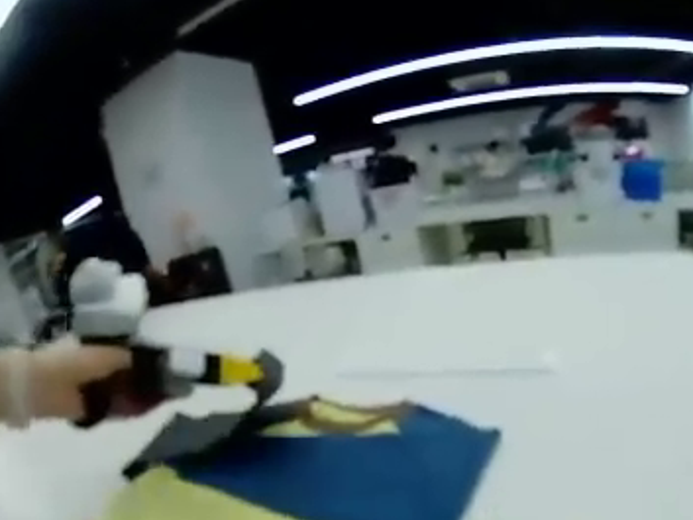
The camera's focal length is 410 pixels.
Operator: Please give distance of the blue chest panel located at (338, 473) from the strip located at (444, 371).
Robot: about 8.5 inches
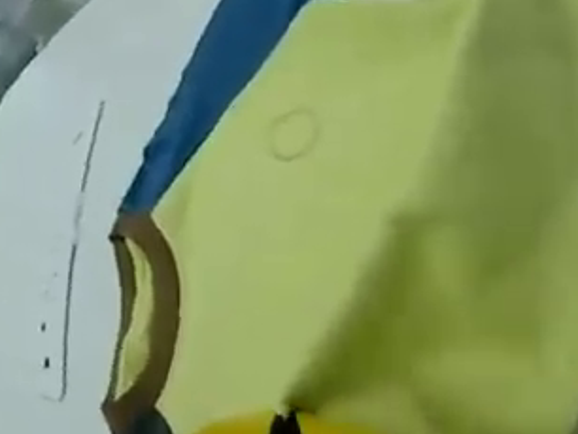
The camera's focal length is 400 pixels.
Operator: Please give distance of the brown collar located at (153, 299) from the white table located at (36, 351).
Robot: about 7.1 inches
